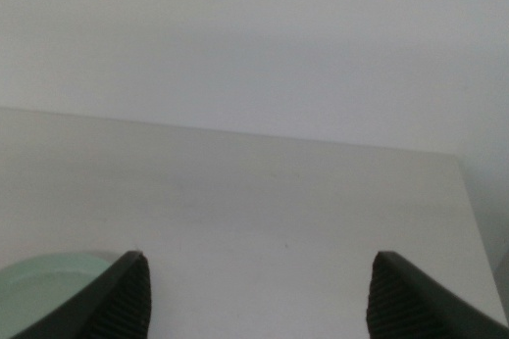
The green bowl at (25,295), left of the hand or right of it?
Left.
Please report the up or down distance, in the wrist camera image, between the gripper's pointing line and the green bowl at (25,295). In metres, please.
Down: 0.214 m.
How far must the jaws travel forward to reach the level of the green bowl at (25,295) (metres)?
0.278 m.
